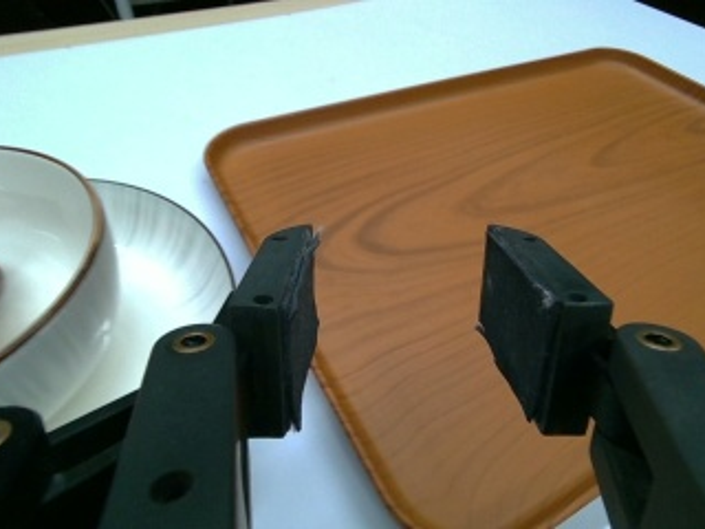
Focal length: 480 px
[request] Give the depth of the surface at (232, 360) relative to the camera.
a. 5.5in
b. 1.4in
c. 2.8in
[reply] c.
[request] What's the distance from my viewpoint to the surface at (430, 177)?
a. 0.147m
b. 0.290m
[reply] b.
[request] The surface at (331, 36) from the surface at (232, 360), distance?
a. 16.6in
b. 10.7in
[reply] a.
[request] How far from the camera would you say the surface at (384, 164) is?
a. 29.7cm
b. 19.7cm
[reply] a.
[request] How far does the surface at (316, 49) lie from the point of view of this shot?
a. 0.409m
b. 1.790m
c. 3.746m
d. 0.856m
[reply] a.
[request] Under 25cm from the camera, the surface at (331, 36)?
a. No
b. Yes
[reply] a.
